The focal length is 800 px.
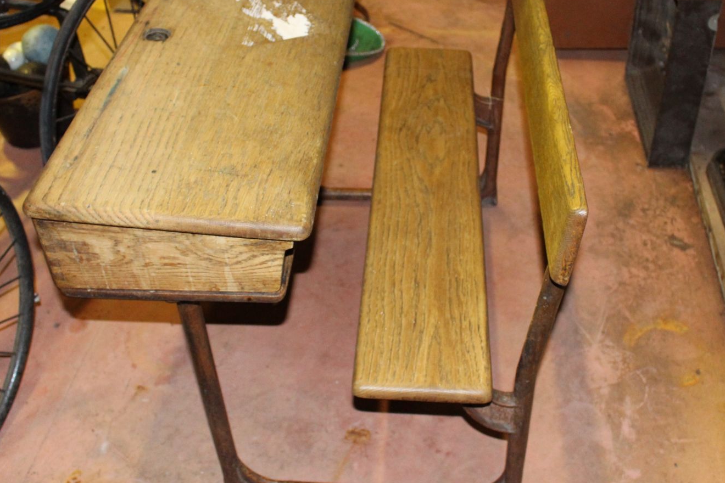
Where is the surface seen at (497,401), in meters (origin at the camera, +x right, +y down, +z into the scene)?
(0.27, 0.32, 1.60)

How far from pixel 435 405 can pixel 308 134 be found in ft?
3.17

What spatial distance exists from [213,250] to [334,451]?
884 millimetres

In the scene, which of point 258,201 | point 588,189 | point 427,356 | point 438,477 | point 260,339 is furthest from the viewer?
point 588,189

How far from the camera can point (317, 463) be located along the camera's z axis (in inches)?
77.9

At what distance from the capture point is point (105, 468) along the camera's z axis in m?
1.99

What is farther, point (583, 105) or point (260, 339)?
point (583, 105)

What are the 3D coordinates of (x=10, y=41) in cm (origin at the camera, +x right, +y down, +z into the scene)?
(-158, -90, 363)

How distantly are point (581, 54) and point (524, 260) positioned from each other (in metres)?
1.42

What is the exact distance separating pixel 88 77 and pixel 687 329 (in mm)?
2040

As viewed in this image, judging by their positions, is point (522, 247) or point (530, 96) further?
point (522, 247)

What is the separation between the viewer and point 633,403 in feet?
6.79

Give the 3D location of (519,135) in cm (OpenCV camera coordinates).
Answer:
(59, -40, 300)

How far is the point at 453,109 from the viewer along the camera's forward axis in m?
2.15

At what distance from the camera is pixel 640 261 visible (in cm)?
246

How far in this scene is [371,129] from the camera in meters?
3.07

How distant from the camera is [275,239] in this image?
1244 millimetres

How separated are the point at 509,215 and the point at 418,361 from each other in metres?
1.25

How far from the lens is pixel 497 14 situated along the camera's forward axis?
3.88 m

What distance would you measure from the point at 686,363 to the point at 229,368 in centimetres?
124

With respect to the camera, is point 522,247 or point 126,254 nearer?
point 126,254

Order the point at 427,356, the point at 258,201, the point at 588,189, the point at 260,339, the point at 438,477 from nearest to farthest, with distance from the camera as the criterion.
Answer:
the point at 258,201, the point at 427,356, the point at 438,477, the point at 260,339, the point at 588,189

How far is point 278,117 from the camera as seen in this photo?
144 centimetres
